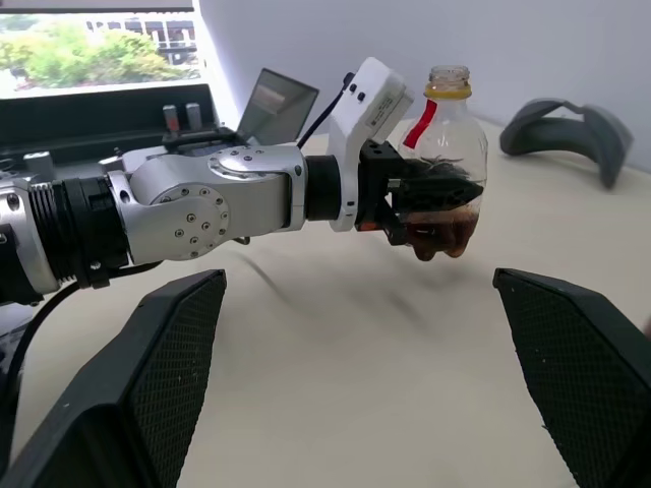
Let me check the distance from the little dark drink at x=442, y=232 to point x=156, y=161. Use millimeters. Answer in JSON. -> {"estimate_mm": 218}
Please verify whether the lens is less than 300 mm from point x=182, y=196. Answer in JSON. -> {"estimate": true}
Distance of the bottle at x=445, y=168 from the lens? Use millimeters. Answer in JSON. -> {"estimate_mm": 300}
